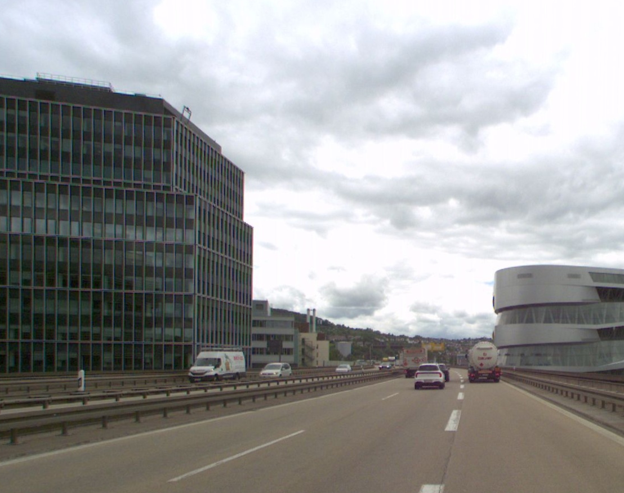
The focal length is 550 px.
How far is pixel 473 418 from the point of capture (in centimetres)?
1420

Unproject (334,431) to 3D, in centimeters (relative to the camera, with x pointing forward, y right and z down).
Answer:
(1253, 52, 421)

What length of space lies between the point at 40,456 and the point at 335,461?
5562 millimetres

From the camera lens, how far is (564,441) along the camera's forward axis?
927cm

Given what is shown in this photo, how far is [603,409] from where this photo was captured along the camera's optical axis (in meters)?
14.6

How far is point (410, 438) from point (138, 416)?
27.4 ft

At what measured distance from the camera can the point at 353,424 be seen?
13945 millimetres

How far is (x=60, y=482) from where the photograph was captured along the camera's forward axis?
8153 mm

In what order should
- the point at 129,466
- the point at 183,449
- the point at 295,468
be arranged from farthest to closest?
the point at 183,449 > the point at 129,466 > the point at 295,468

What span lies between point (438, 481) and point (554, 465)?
2044 millimetres

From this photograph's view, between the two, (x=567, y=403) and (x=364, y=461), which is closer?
(x=364, y=461)

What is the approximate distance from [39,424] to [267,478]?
658 centimetres

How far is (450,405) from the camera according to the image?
18.8 meters

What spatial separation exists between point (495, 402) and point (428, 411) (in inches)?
171

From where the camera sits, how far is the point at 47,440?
12483 mm

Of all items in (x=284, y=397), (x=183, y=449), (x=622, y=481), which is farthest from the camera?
(x=284, y=397)

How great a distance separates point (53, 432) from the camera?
1352 centimetres

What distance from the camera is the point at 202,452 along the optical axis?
10167 mm

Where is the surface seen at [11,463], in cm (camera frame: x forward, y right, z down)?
(1001, -483, 362)

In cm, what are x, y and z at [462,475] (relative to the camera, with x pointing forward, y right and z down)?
(683, 202, 303)

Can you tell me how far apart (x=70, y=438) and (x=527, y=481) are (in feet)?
33.1

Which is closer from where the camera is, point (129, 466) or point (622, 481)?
point (622, 481)

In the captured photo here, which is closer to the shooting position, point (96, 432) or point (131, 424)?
point (96, 432)
